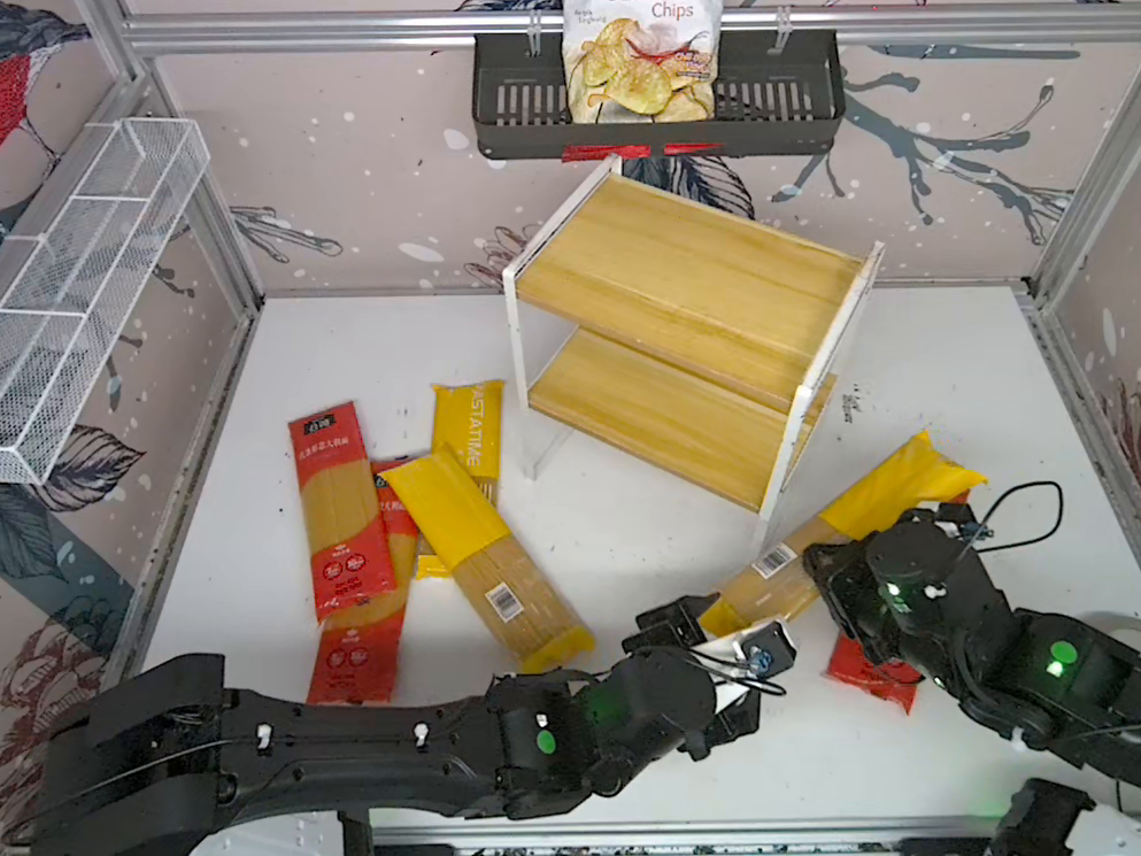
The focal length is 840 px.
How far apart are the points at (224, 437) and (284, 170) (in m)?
0.362
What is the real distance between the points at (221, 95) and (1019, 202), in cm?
107.1
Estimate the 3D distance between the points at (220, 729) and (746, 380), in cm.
45.4
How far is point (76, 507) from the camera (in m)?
0.894
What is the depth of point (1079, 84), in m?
1.028
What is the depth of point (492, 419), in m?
1.076
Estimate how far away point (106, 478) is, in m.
0.946
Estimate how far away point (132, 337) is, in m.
1.007
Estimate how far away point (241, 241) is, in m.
1.205
